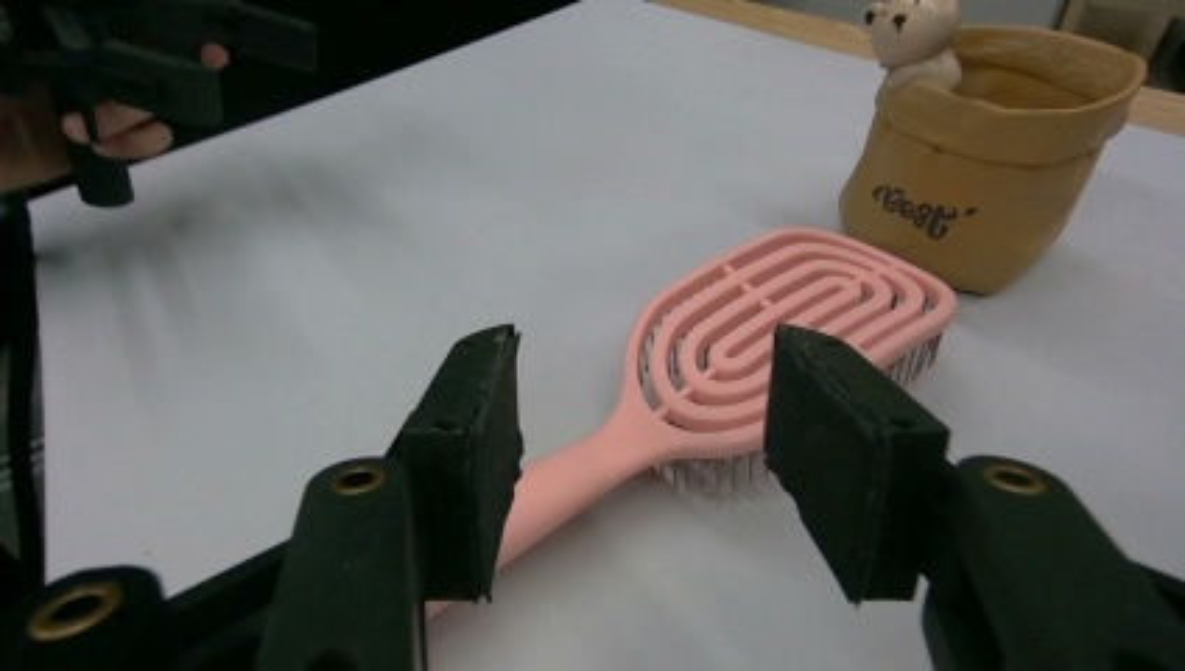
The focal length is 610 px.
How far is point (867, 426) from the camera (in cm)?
7.2
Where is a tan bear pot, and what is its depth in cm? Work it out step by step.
Position in the image: (973, 171)
Edge pixels: (880, 89), (1080, 189)
Size in pixels = sqrt((1080 - 880)^2 + (189 - 89)^2) = 224 px
Real size ≈ 7.6 cm
Depth = focal length * real size / size in pixels = 610 * 7.6 / 224 = 20.7 cm
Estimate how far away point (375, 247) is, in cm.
32.3
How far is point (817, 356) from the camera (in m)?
0.089
